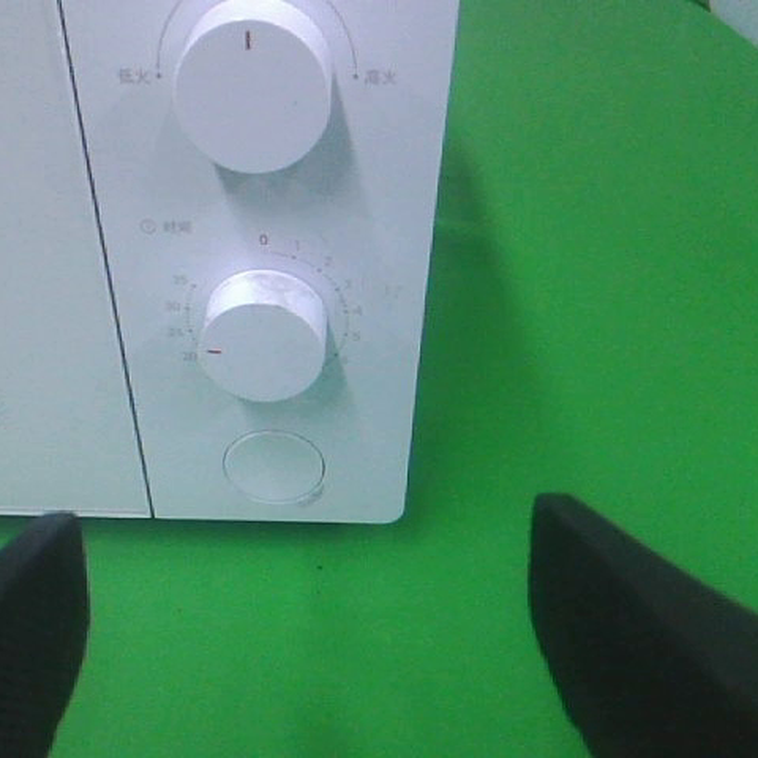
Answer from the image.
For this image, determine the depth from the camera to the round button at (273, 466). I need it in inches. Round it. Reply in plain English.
The round button at (273, 466) appears at a camera distance of 11 inches.
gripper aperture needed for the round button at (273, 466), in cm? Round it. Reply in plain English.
The width across the round button at (273, 466) works out to 3 centimeters.
